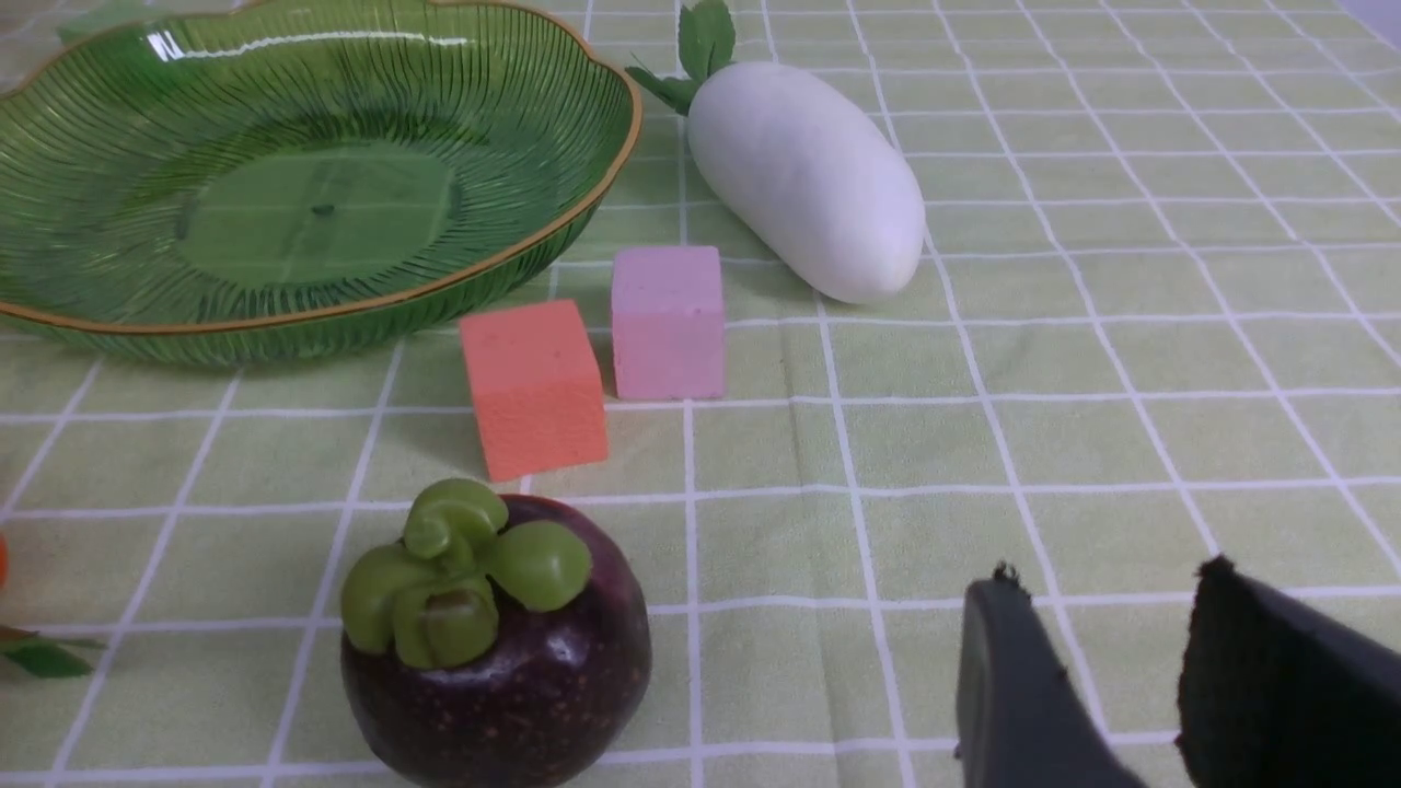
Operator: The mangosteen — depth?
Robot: 19.2 cm
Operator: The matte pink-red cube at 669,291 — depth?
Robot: 29.8 cm
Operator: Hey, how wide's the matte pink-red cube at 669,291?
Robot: 3.3 cm
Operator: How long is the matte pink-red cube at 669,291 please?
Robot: 4.8 cm
